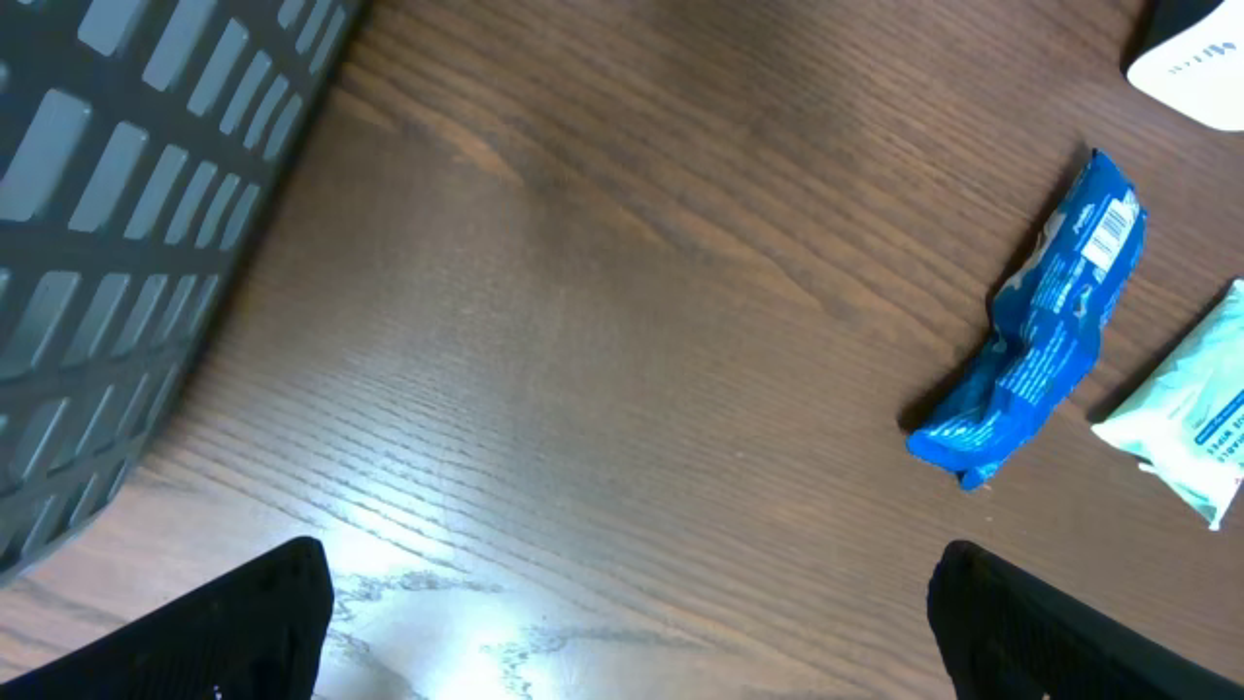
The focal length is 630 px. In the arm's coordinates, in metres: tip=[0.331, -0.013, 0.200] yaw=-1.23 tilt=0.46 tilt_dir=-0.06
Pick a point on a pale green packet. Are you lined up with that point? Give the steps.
Pale green packet: at (1176, 424)
Going straight down, the gripper lands at: (538, 409)
Error right in the image ≈ 0.346 m
Error up in the image ≈ -0.012 m
Image right, in the arm's axes = (cos(yaw), sin(yaw)) = (cos(-1.23), sin(-1.23)) = (0.334, -0.942)
Image up, in the arm's axes = (-sin(yaw), cos(yaw)) = (0.942, 0.334)
Move = error right × image right + error up × image up = 0.346 × (0.334, -0.942) + (-0.012) × (0.942, 0.334) = (0.104, -0.330) m
New position = tip + move = (0.331, -0.013) + (0.104, -0.330) = (0.435, -0.343) m
Length of the move = √(0.104² + (-0.330)²) = 0.346 m
Lined up (within 0.02 m)? 0.346 ≥ 0.02, so no
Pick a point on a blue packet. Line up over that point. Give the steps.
Blue packet: at (1056, 300)
Going straight down, the gripper lands at: (538, 409)
Error right in the image ≈ 0.243 m
Error up in the image ≈ 0.053 m
Image right, in the arm's axes = (cos(yaw), sin(yaw)) = (cos(-1.23), sin(-1.23)) = (0.334, -0.942)
Image up, in the arm's axes = (-sin(yaw), cos(yaw)) = (0.942, 0.334)
Move = error right × image right + error up × image up = 0.243 × (0.334, -0.942) + 0.053 × (0.942, 0.334) = (0.131, -0.211) m
New position = tip + move = (0.331, -0.013) + (0.131, -0.211) = (0.462, -0.224) m
Length of the move = √(0.131² + (-0.211)²) = 0.248 m
Lined up to begin with (within 0.02 m)? 0.248 ≥ 0.02, so no
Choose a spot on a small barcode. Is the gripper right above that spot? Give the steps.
Small barcode: at (1103, 245)
Going straight down, the gripper lands at: (538, 409)
Error right in the image ≈ 0.270 m
Error up in the image ≈ 0.080 m
Image right, in the arm's axes = (cos(yaw), sin(yaw)) = (cos(-1.23), sin(-1.23)) = (0.334, -0.942)
Image up, in the arm's axes = (-sin(yaw), cos(yaw)) = (0.942, 0.334)
Move = error right × image right + error up × image up = 0.270 × (0.334, -0.942) + 0.080 × (0.942, 0.334) = (0.166, -0.228) m
New position = tip + move = (0.331, -0.013) + (0.166, -0.228) = (0.497, -0.241) m
Length of the move = √(0.166² + (-0.228)²) = 0.282 m
Lined up (within 0.02 m)? 0.282 ≥ 0.02, so no
